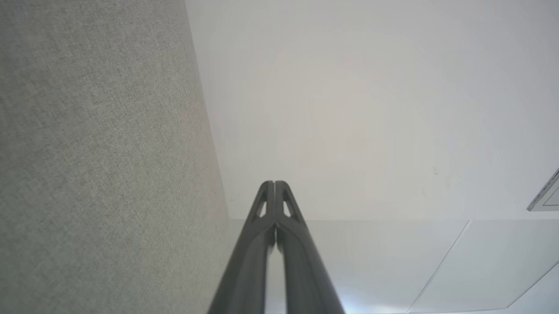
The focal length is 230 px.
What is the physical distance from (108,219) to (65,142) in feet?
0.209

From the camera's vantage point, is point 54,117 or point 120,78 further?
point 120,78

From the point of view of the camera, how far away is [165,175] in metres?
0.233

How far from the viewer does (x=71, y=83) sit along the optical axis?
5.16 inches

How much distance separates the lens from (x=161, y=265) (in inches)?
8.86

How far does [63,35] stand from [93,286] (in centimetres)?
16.8

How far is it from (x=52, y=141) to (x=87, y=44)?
0.236ft

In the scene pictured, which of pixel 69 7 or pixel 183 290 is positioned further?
pixel 183 290

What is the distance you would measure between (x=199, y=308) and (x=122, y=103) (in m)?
0.302

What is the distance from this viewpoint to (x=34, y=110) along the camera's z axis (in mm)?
110

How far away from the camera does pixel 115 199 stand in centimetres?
16.7

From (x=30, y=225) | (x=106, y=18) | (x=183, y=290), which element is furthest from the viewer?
(x=183, y=290)

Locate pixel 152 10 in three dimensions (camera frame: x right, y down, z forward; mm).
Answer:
(-133, -155, 219)

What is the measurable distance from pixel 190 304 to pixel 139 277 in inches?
5.10

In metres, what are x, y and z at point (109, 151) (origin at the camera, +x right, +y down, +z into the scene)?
(-0.127, -0.004, 0.161)

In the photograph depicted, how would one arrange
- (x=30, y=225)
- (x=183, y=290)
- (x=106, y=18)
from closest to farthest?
(x=30, y=225) → (x=106, y=18) → (x=183, y=290)

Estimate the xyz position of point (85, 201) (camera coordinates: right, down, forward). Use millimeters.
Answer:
(-129, 30, 142)

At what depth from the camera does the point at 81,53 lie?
13.7cm

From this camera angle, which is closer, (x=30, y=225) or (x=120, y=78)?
(x=30, y=225)

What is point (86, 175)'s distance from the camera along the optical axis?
0.143m

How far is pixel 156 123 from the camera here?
0.720ft

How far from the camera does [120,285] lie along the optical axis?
6.82 inches
